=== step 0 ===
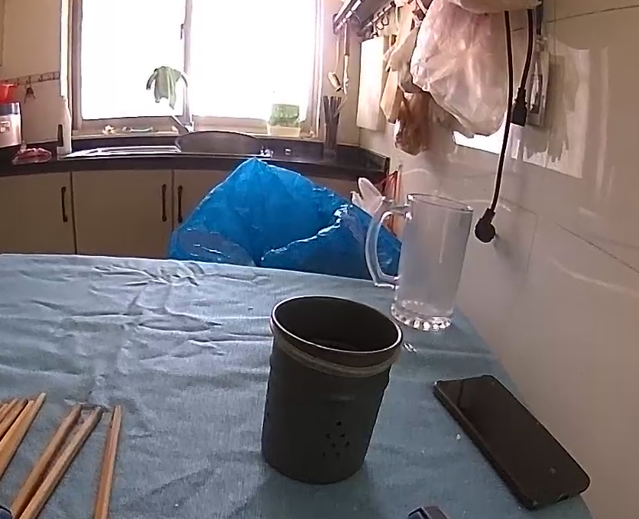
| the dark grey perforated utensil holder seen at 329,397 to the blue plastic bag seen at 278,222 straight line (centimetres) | 69.2 |
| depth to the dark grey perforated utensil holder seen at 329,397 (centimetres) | 25.6 |
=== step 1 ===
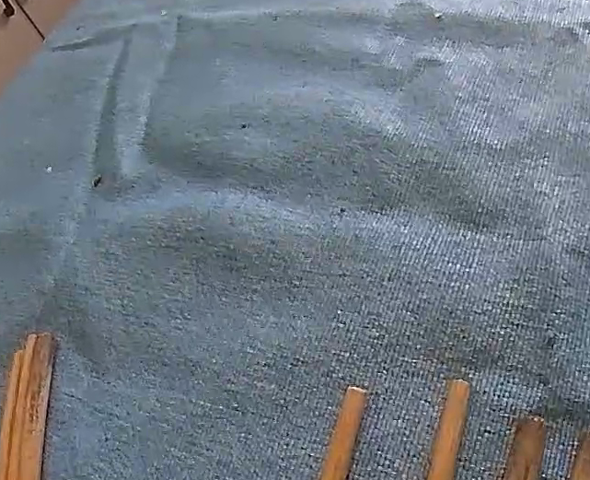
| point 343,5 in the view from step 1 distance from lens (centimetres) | 22.7 |
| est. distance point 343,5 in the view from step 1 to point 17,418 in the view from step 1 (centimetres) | 19.8 |
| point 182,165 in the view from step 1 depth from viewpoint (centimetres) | 20.1 |
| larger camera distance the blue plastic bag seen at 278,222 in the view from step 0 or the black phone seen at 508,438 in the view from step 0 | blue plastic bag |
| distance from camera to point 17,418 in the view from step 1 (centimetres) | 16.5 |
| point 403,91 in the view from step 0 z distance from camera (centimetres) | 106.6 |
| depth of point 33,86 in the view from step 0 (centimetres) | 181.8 |
